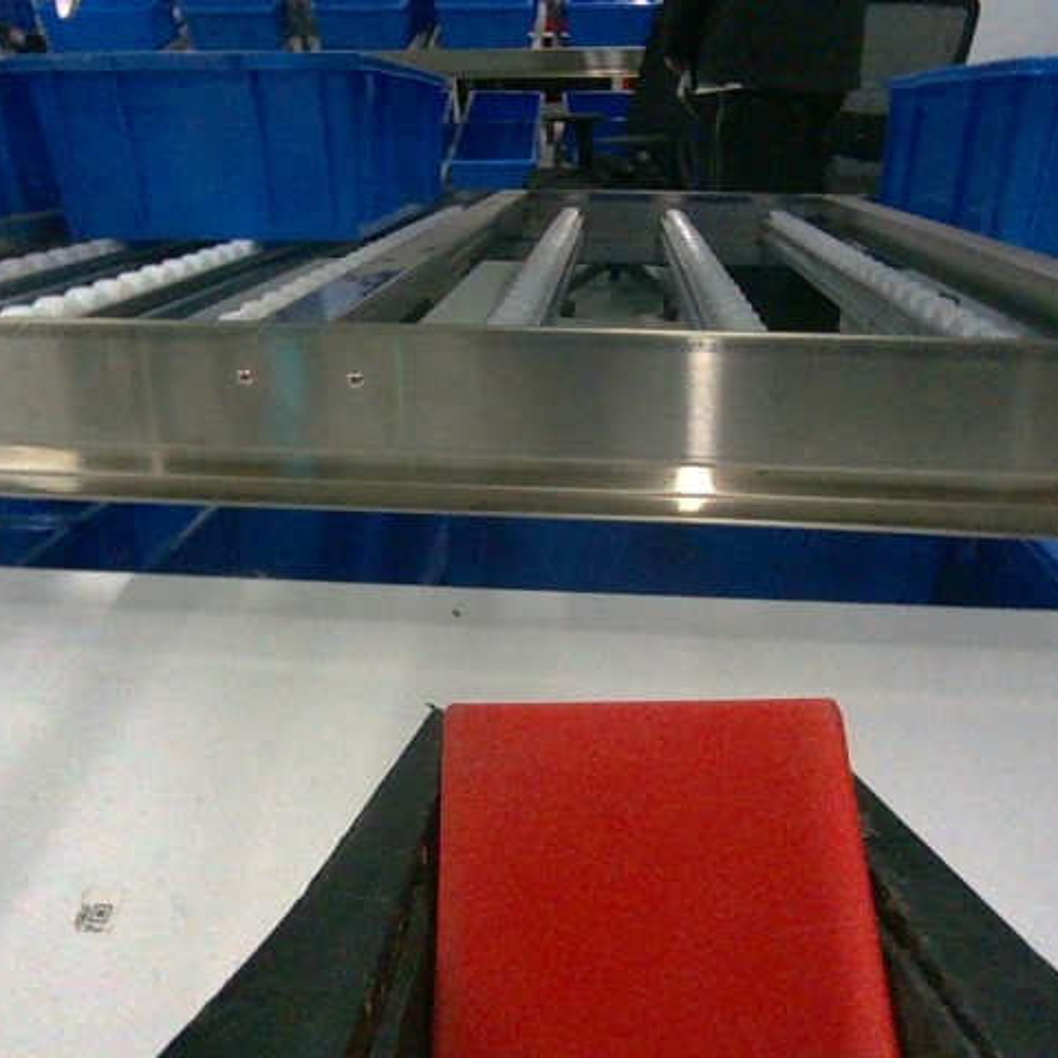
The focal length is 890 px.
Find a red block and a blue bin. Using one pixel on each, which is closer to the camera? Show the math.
Red block: pixel (657, 882), depth ≈ 6.9 cm
Blue bin: pixel (274, 148), depth ≈ 88.1 cm
Depths: 6.9 < 88.1
Closer to the camera: red block
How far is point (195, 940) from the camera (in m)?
0.359
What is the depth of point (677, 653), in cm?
49.9
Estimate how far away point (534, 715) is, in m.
0.078
